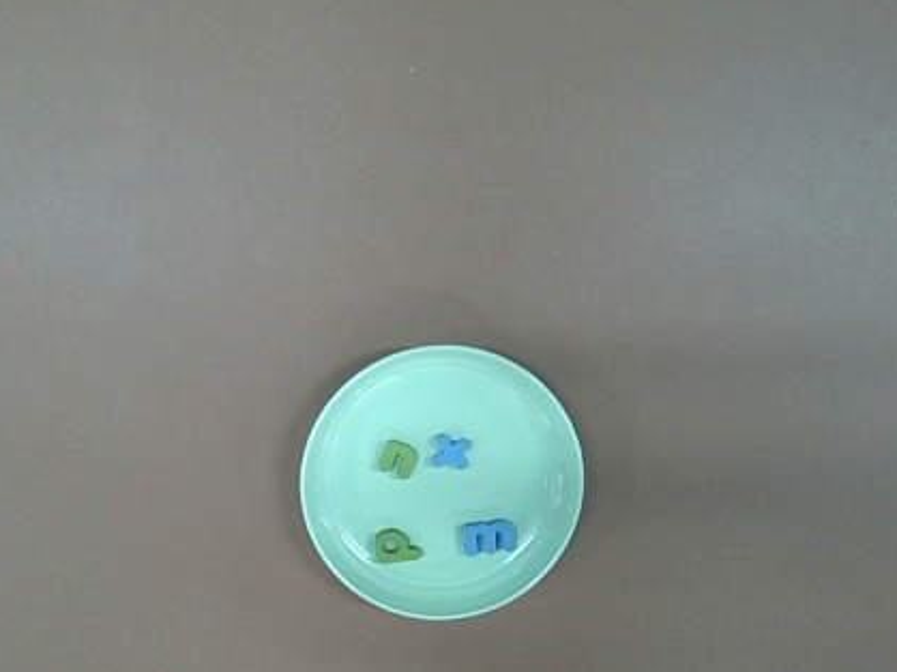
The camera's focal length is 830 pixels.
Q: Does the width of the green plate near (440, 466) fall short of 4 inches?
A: No.
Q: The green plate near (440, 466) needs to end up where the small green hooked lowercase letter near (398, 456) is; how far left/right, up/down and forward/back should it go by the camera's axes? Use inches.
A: Left 1.2 inches, up 0.3 inches and back 0.1 inches.
